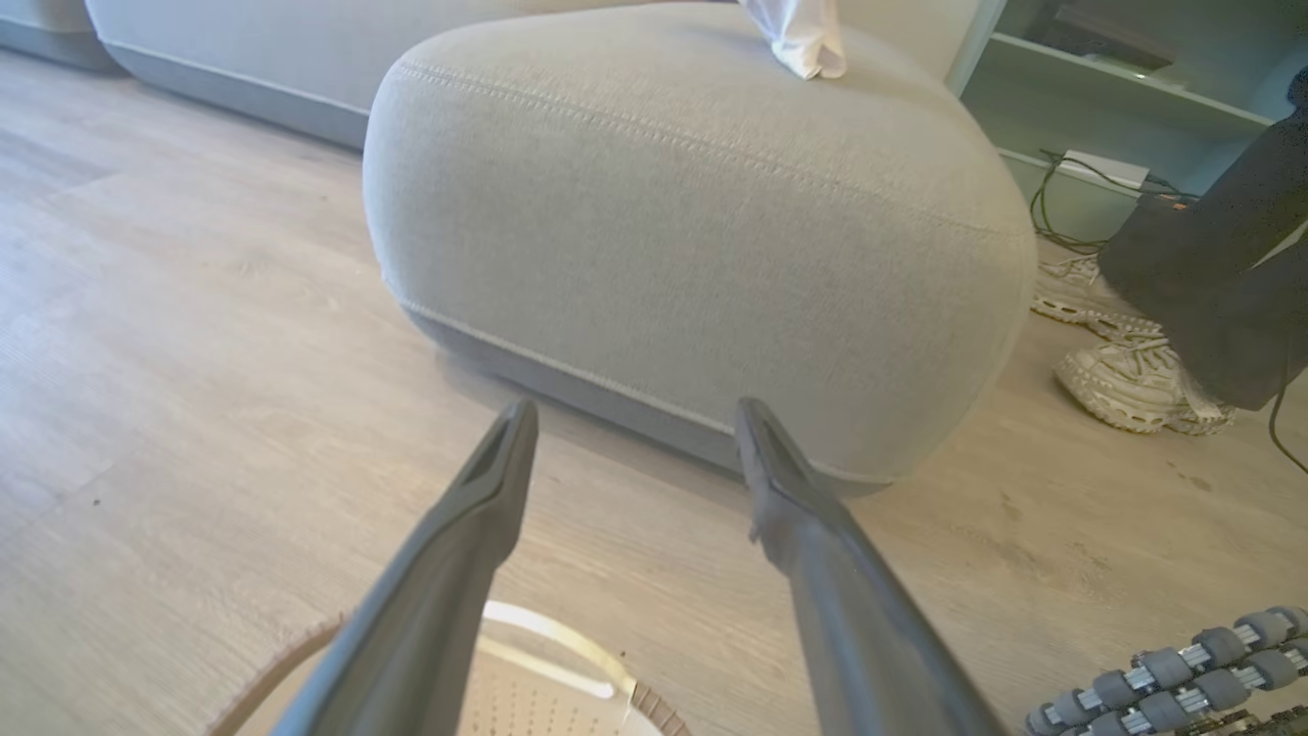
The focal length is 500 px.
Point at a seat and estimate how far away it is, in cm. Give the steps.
Location: (694, 234)
Opposite edges: (365, 158), (1029, 304)
Apparent span = sqrt((1029 - 365)**2 + (304 - 158)**2) = 680 px
Physical span ~ 54.1 cm
Depth = focal length * physical span / apparent span = 500 * 54.1 / 680 = 39.8 cm
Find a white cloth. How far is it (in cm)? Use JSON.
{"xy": [802, 41], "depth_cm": 40.7}
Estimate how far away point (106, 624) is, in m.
0.355
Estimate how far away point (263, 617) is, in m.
0.381
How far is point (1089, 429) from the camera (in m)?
0.777
